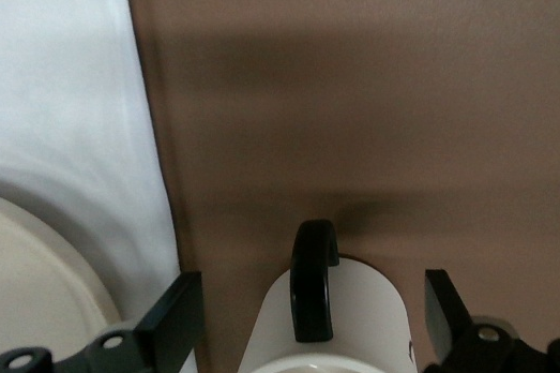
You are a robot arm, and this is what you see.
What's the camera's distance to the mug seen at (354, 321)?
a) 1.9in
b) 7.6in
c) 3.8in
b
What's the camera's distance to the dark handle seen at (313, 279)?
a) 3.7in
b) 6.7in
b
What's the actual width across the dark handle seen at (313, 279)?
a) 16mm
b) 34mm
a
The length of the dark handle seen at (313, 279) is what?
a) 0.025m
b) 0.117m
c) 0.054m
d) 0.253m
c
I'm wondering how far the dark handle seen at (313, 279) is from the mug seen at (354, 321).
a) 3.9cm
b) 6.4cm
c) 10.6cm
a
